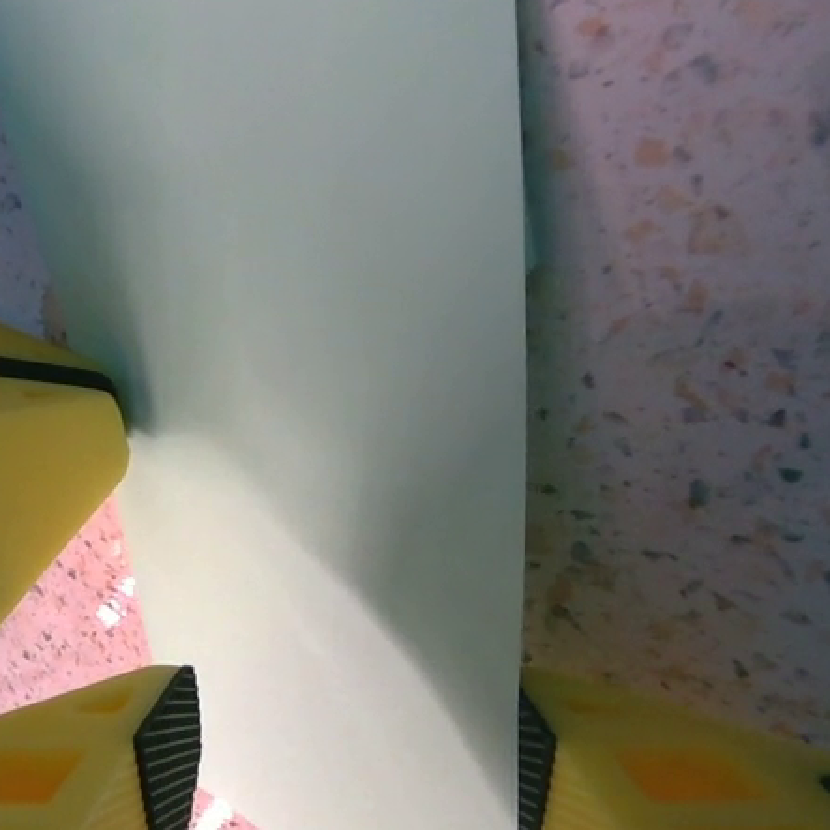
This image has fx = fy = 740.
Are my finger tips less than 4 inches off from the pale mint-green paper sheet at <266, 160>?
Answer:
Yes
